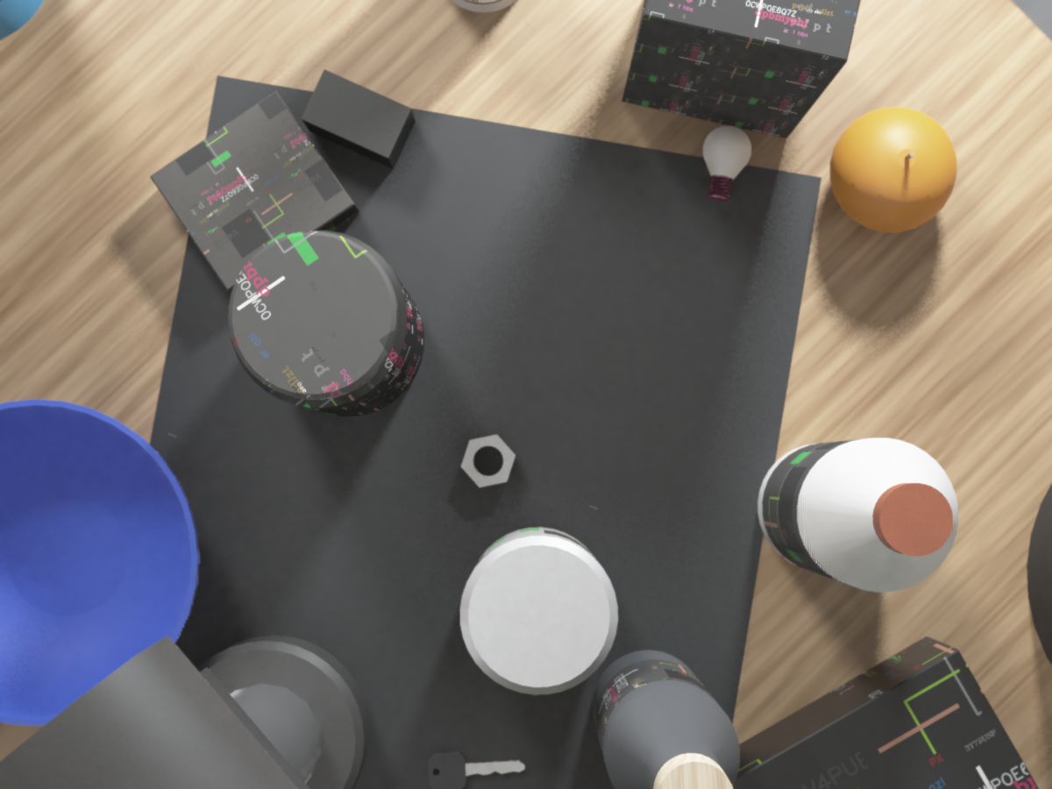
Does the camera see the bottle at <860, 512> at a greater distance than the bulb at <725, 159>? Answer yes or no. No.
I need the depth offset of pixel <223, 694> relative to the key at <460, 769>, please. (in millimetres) Estimated -181 mm.
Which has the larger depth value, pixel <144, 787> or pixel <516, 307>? My answer is pixel <516, 307>.
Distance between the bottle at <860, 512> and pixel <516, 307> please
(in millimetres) Roughly 250 mm.
